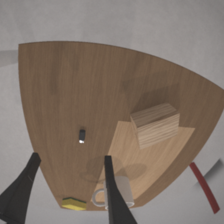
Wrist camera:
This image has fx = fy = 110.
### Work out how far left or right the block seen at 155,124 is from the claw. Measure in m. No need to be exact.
For the block seen at 155,124: 0.12 meters right.

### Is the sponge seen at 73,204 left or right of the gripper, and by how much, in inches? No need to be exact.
Close to 2 inches left.

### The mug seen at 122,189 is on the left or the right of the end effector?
I'm going with right.

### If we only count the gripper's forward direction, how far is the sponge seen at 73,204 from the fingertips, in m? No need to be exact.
It's 0.05 meters.

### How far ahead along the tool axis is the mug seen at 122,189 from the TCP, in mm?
About 34 millimeters along the axis.

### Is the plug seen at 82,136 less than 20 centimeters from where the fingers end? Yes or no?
Yes

